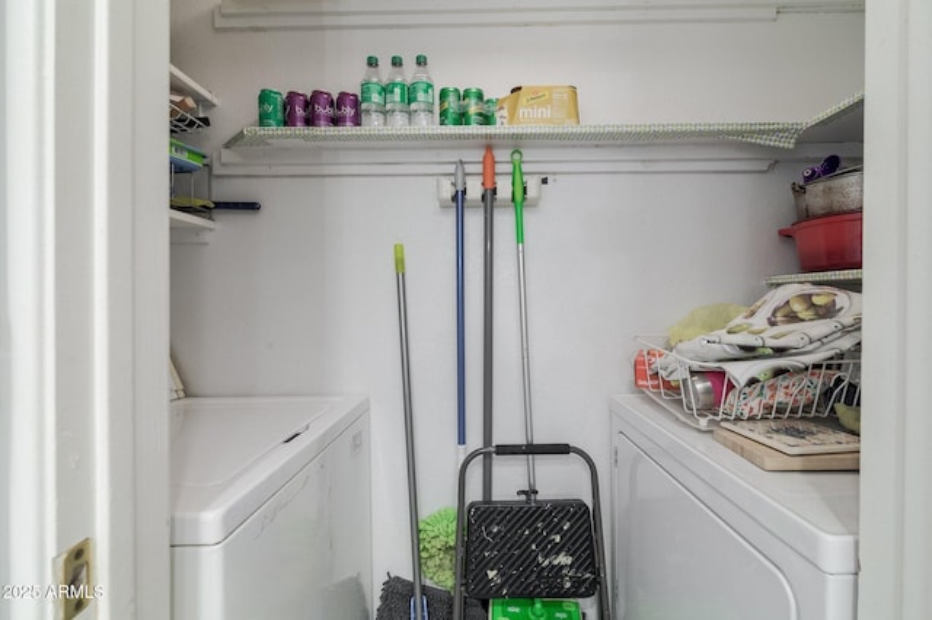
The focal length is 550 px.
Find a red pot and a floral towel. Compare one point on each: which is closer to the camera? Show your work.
Red pot: pixel (827, 242), depth ~ 129.8 cm
Floral towel: pixel (781, 325), depth ~ 113.5 cm
Compare the depths: 113.5 < 129.8
Closer: floral towel
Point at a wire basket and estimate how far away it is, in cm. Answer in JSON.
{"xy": [750, 386], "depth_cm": 106.7}
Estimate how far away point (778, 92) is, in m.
1.558
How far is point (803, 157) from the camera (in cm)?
153.9
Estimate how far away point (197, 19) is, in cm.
156.7
